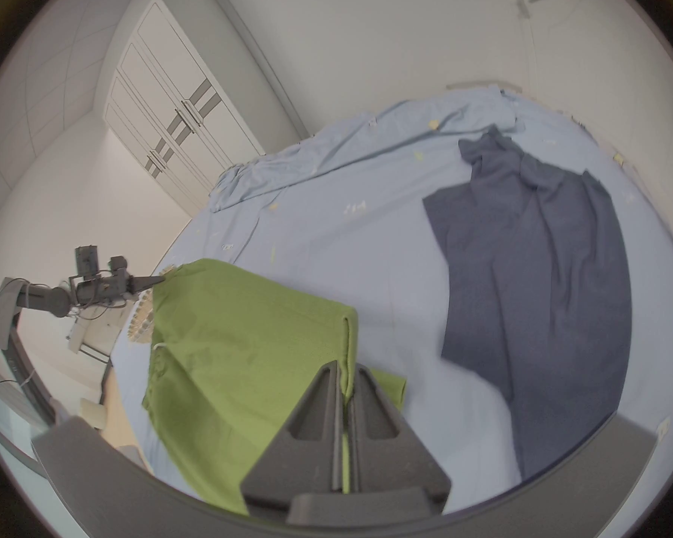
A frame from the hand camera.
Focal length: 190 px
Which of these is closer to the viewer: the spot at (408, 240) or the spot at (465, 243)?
The spot at (465, 243)
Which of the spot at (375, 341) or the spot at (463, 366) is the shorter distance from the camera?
The spot at (463, 366)
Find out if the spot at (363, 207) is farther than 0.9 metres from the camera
No
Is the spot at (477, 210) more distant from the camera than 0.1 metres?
Yes
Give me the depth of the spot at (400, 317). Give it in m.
~0.225 metres
